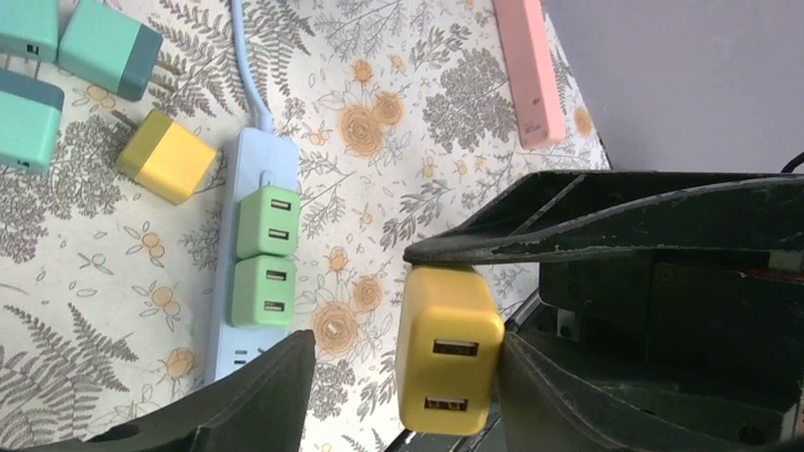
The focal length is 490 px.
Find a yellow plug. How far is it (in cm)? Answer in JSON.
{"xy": [451, 324], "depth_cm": 13.2}
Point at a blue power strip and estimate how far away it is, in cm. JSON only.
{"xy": [264, 156], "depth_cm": 33.4}
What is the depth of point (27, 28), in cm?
26.1
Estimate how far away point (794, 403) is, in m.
0.15
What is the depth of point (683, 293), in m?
0.17
